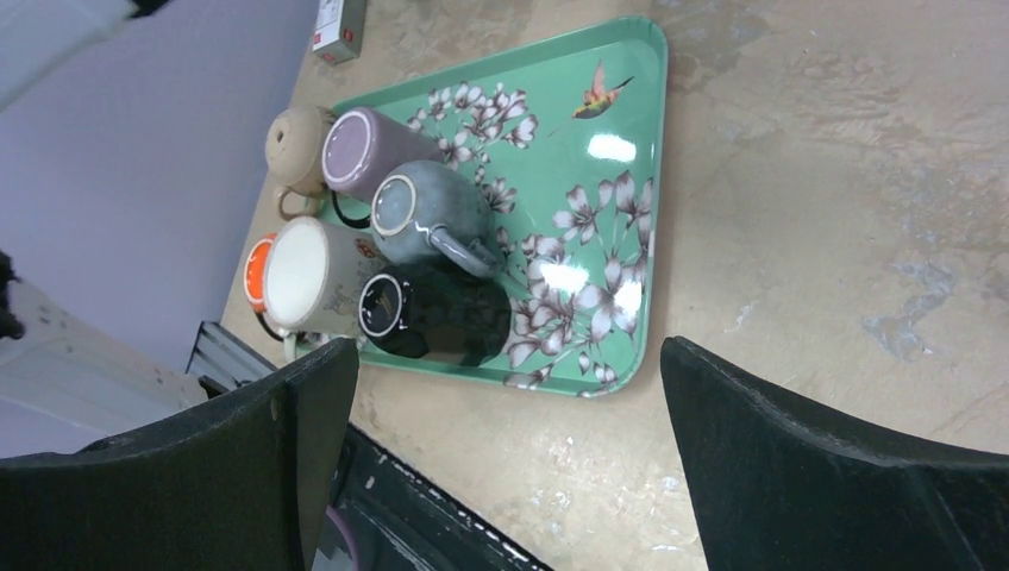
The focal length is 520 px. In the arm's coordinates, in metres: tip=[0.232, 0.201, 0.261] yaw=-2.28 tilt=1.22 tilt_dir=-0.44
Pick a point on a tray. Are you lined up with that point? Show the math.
Tray: at (562, 169)
Where the gripper would land if it went straight down: (727, 386)
Offset right in the picture ≈ -0.116 m
Offset up in the picture ≈ 0.188 m
Picture right, in the arm's axes = (cos(yaw), sin(yaw)) = (cos(-2.28), sin(-2.28)) = (-0.651, -0.759)
Picture up, in the arm's axes = (-sin(yaw), cos(yaw)) = (0.759, -0.651)
Move = offset right × picture right + offset up × picture up = -0.116 × (-0.651, -0.759) + 0.188 × (0.759, -0.651) = (0.218, -0.034) m
Target = tip + move = (0.232, 0.201) + (0.218, -0.034) = (0.450, 0.167) m
Distance to move = √(0.218² + (-0.034)²) = 0.221 m
Lined up (within 0.02 m)? 0.221 ≥ 0.02, so no
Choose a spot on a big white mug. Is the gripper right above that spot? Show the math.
Big white mug: at (324, 258)
Where the gripper would land if it went straight down: (727, 386)
Offset right in the picture ≈ -0.285 m
Offset up in the picture ≈ 0.109 m
Picture right, in the arm's axes = (cos(yaw), sin(yaw)) = (cos(-2.28), sin(-2.28)) = (-0.651, -0.759)
Picture up, in the arm's axes = (-sin(yaw), cos(yaw)) = (0.759, -0.651)
Move = offset right × picture right + offset up × picture up = -0.285 × (-0.651, -0.759) + 0.109 × (0.759, -0.651) = (0.268, 0.145) m
Target = tip + move = (0.232, 0.201) + (0.268, 0.145) = (0.500, 0.346) m
Distance to move = √(0.268² + 0.145²) = 0.305 m
Lined up (within 0.02 m)? 0.305 ≥ 0.02, so no
